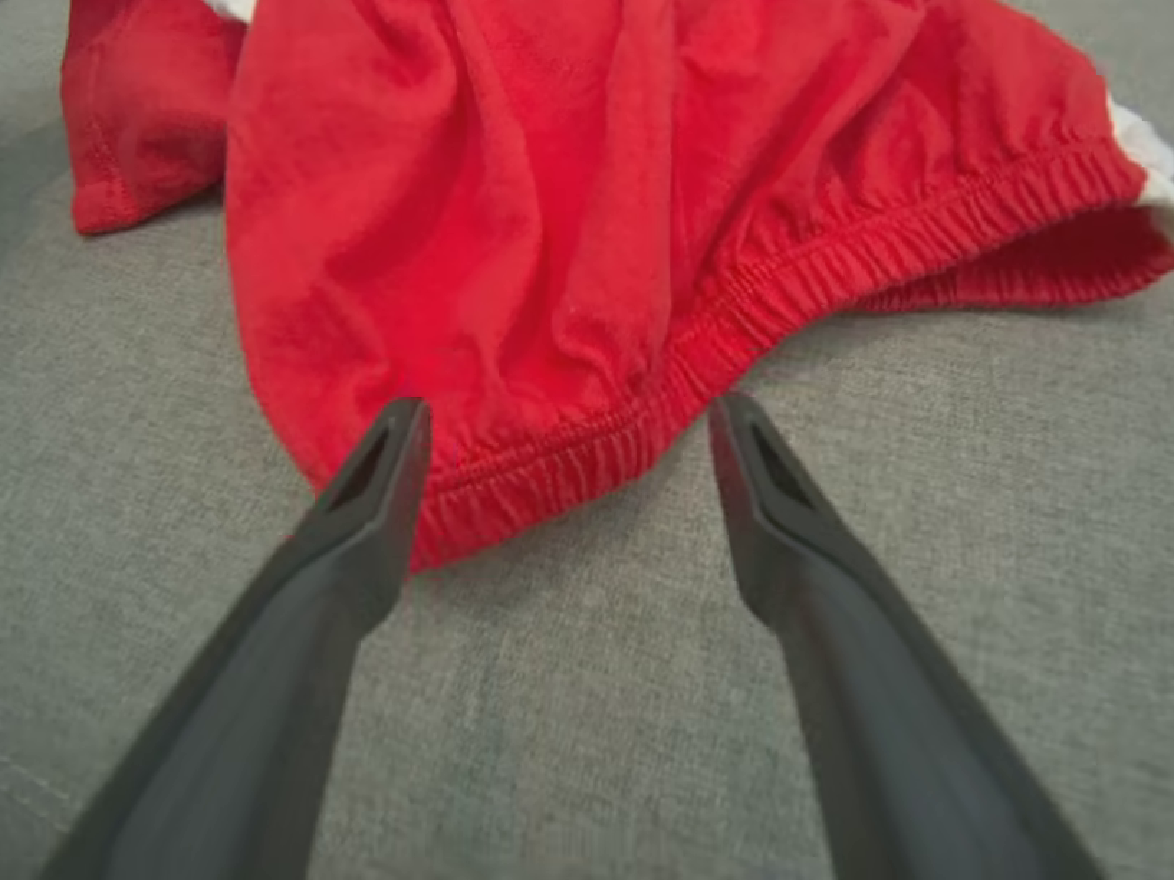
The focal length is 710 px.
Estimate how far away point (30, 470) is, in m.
0.174
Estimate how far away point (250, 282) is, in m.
0.156
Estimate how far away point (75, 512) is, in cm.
16.5
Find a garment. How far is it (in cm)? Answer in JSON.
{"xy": [598, 148], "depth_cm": 16.8}
